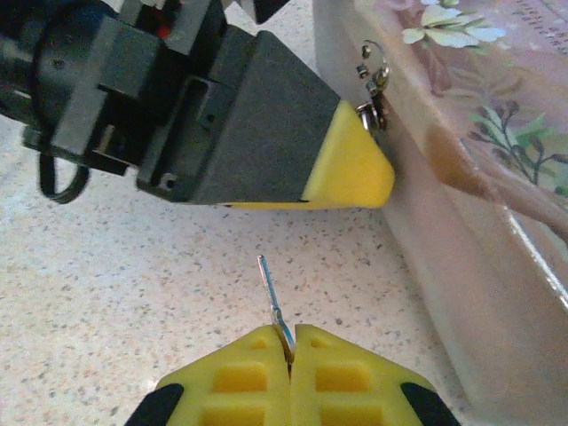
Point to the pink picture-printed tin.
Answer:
[484,186]

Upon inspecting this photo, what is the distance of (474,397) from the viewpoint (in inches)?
5.57

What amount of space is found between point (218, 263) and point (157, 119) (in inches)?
5.12

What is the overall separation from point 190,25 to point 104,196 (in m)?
0.218

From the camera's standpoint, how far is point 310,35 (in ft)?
1.015

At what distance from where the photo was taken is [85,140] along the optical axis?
96 millimetres

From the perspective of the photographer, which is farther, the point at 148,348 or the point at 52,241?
the point at 52,241

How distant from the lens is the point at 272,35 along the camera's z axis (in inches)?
4.30

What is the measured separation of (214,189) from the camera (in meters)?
0.109

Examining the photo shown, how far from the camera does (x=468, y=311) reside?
0.399 ft

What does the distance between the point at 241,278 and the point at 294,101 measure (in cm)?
13.2

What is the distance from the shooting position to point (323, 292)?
196mm

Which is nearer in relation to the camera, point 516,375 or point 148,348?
point 516,375

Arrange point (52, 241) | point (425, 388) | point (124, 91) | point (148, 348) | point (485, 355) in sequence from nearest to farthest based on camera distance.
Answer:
point (425, 388) < point (124, 91) < point (485, 355) < point (148, 348) < point (52, 241)

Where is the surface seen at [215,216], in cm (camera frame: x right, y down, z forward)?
(-4.9, 0.0, 24.2)

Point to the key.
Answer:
[272, 297]

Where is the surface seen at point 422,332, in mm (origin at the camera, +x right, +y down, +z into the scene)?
(69, 58, 172)

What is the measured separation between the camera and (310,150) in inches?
4.35

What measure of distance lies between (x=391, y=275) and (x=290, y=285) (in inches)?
2.26
